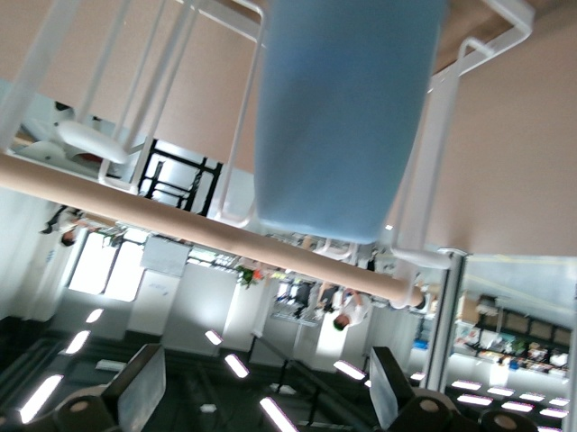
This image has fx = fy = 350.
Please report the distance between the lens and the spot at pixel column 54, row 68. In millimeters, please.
418 mm
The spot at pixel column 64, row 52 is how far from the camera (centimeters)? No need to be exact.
37 cm
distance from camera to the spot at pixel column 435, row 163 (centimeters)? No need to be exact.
22 cm
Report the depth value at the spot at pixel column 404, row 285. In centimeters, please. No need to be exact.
22 cm
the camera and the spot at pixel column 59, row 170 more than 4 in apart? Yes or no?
Yes
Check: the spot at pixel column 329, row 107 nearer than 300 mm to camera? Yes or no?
Yes
